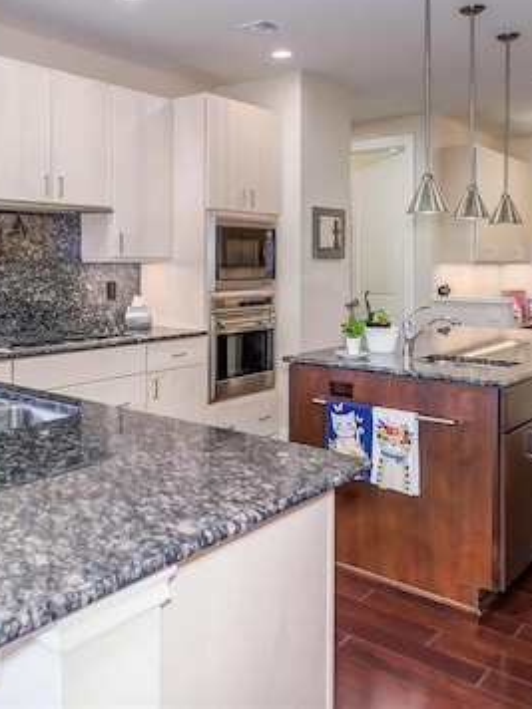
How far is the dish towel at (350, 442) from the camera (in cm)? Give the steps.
Opposite edges: (356, 402), (356, 478)
Actual size ≈ 31.1 cm
Size in the image = 478 - 402 = 76 px
Focal length ≈ 700 px
Distance = focal length · actual size / size in the image = 700 · 31.1 / 76 = 286.4 cm
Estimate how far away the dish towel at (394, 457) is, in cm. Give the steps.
Opposite edges: (397, 409), (394, 491)
Actual size ≈ 32.1 cm
Size in the image = √((397 - 394)² + (491 - 409)²) = 82 px
Distance = focal length · actual size / size in the image = 700 · 32.1 / 82 = 274.0 cm
